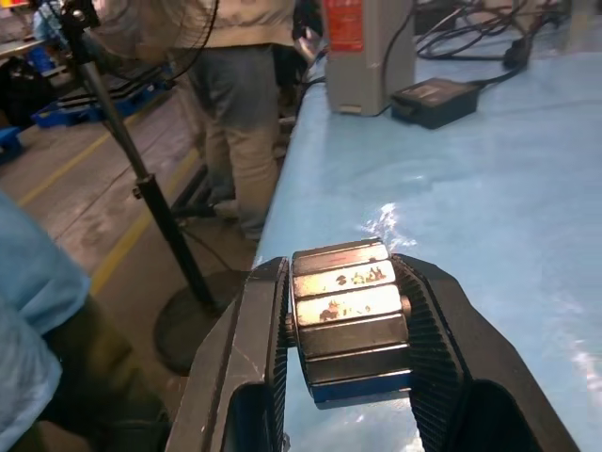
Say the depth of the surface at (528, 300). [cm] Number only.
21.9
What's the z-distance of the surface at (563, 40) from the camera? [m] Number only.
0.550
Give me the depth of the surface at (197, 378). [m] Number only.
0.063
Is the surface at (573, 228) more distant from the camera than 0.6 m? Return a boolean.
false
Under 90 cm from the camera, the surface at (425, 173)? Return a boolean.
true
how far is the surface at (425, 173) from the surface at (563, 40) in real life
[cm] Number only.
41.3
